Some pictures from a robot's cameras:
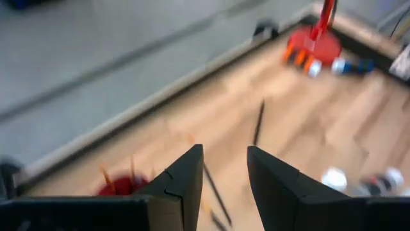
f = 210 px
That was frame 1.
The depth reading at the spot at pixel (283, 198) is 2.6 inches.
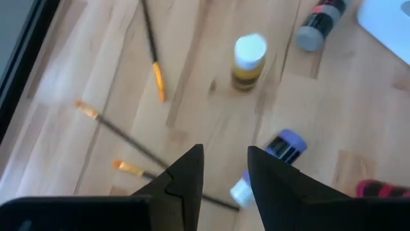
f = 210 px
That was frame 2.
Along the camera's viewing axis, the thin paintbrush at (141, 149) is 10.8 inches out.
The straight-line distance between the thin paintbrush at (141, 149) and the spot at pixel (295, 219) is 9.6 inches.
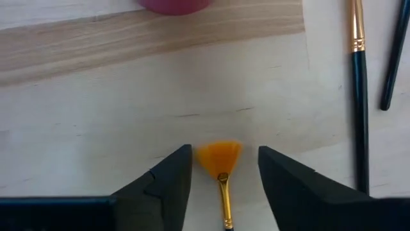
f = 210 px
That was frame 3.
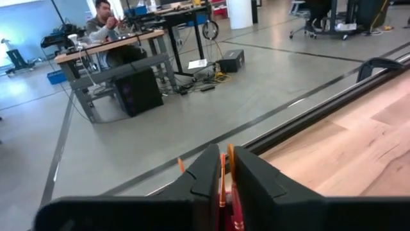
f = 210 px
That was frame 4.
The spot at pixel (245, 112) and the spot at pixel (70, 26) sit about 89.1 inches from each other.
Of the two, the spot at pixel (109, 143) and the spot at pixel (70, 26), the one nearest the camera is the spot at pixel (109, 143).
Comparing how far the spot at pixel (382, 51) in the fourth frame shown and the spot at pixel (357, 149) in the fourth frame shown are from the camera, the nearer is the spot at pixel (357, 149) in the fourth frame shown.
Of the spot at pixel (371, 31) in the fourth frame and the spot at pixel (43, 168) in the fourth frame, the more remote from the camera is the spot at pixel (371, 31) in the fourth frame.
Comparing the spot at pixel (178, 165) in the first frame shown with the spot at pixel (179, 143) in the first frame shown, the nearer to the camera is the spot at pixel (178, 165) in the first frame shown.
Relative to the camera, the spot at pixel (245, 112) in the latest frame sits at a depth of 82.6 inches.
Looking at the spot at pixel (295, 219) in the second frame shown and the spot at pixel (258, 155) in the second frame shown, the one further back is the spot at pixel (258, 155) in the second frame shown.
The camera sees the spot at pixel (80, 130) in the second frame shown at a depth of 11.4 inches.
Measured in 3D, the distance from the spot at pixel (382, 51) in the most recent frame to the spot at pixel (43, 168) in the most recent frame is 164.1 inches.
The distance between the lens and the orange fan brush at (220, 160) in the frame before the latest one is 3.6 inches.
